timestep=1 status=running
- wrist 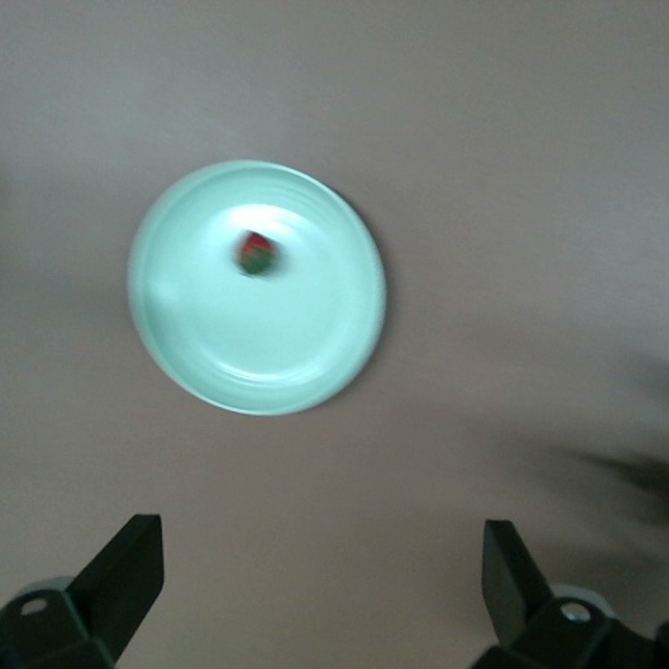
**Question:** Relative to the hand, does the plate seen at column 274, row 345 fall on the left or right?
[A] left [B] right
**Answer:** [A] left

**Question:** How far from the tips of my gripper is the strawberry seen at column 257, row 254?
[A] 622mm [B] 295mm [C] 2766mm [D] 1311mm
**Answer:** [B] 295mm

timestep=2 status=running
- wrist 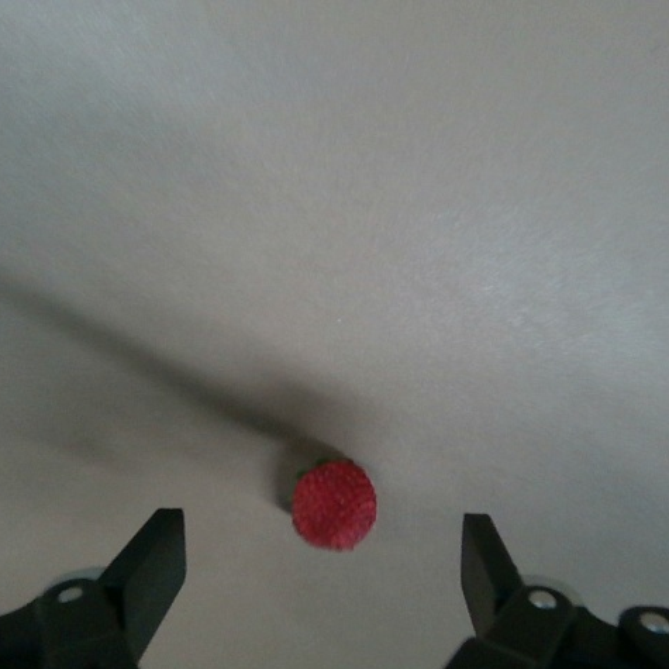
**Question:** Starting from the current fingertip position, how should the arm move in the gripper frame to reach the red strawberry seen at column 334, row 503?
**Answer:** Right 2mm; up 6mm; forward 21mm.

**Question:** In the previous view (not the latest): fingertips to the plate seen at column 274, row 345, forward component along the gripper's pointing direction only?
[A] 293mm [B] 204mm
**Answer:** [A] 293mm

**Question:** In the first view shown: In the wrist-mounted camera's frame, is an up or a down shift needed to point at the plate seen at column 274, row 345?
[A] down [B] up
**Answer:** [B] up

